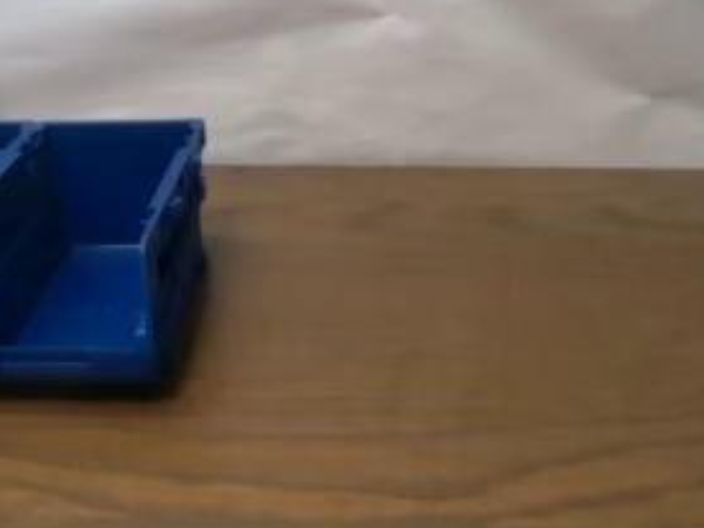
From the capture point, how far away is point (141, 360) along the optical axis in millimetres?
354

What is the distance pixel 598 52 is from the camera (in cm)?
56.2

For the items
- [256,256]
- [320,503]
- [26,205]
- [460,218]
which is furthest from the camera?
[460,218]

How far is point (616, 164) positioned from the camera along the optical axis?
0.604 meters

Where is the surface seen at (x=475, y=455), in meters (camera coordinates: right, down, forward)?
(0.051, 0.080, 0.352)

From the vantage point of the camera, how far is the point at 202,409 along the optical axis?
0.374 meters

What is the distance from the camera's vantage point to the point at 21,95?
0.582 metres

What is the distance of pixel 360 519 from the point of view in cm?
31.9

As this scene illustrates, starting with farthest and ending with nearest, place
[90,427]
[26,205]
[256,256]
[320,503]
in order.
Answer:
[256,256]
[26,205]
[90,427]
[320,503]

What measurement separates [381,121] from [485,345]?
0.222 metres

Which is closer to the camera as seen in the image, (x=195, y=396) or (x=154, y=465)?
(x=154, y=465)

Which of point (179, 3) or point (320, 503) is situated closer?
point (320, 503)

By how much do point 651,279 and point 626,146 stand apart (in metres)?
0.153

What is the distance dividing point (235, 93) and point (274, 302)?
0.189m

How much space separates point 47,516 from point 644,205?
41.7cm

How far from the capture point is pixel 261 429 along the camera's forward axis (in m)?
0.363

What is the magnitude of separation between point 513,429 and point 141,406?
16.6 cm

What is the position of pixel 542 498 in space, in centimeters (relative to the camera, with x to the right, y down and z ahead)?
(7.4, 9.3, 33.0)

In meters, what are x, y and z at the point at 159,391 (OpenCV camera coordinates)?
(-0.090, 0.059, 0.385)

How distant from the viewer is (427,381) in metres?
0.395

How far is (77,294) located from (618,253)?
0.313 m

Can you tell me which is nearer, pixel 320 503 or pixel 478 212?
pixel 320 503

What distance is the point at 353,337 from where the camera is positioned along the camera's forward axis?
16.67 inches
